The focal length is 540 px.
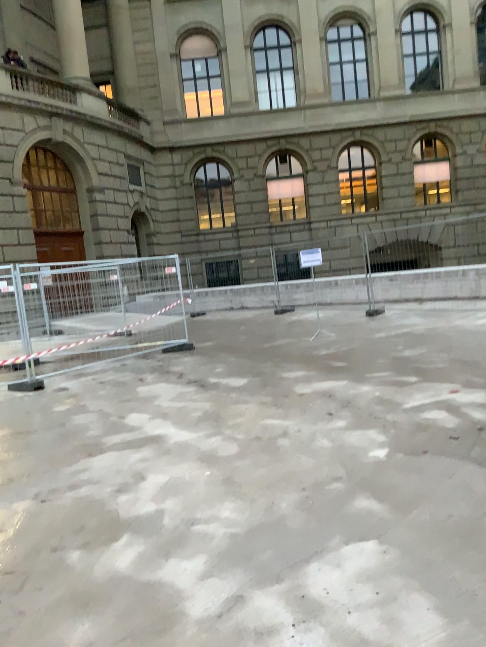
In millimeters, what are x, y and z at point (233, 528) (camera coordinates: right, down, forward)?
(-51, 1199, 3035)

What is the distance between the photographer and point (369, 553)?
2607 millimetres

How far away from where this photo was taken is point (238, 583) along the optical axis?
2.47 m

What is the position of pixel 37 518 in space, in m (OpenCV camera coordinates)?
(-1.33, 1.31, 3.49)

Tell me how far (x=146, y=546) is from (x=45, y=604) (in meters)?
0.60

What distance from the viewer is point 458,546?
2590 millimetres

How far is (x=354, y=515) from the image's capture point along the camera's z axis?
302 centimetres

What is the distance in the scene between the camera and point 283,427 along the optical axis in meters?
4.88

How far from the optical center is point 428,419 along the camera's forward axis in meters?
4.54

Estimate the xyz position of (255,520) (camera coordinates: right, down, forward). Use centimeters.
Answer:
(8, 118, 310)

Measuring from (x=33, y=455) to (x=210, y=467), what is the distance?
6.14 feet

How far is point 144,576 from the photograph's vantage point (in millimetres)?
2629

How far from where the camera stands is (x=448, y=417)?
4547 millimetres

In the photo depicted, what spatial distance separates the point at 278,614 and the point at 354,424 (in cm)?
261

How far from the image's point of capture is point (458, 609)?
214 centimetres
